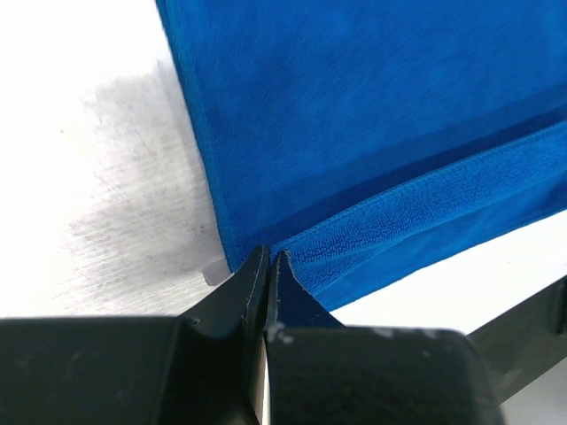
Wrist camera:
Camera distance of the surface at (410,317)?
Somewhere near 26.5 centimetres.

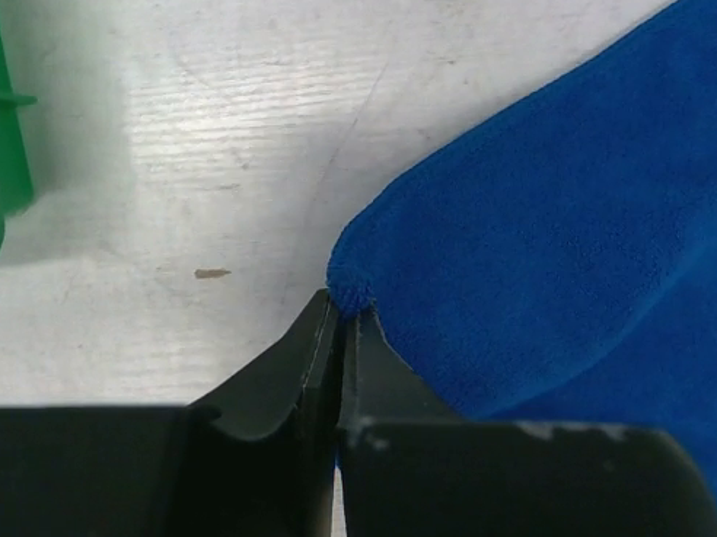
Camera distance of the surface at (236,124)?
Somewhere near 20.0 centimetres.

